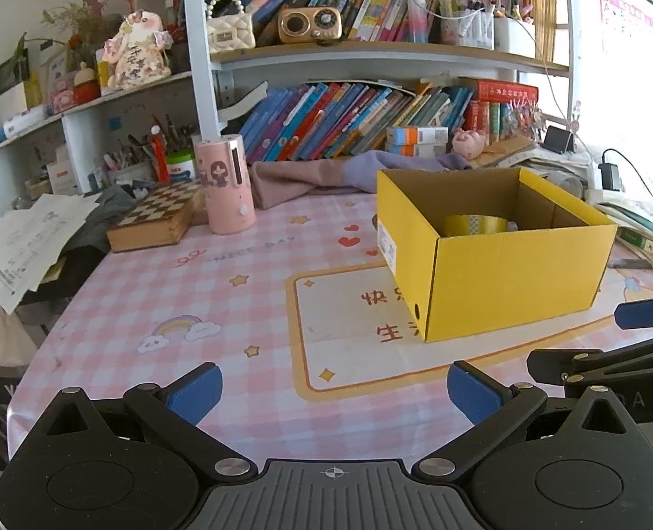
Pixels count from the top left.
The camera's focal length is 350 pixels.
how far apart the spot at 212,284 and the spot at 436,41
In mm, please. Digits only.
775
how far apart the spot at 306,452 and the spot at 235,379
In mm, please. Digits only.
107
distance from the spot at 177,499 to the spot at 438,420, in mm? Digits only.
261
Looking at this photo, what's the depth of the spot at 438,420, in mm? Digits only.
261
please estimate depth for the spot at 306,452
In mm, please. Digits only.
246
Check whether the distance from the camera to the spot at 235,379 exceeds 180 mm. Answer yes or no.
yes
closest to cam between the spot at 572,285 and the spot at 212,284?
spot at 572,285
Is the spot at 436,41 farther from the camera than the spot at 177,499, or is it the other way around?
spot at 436,41
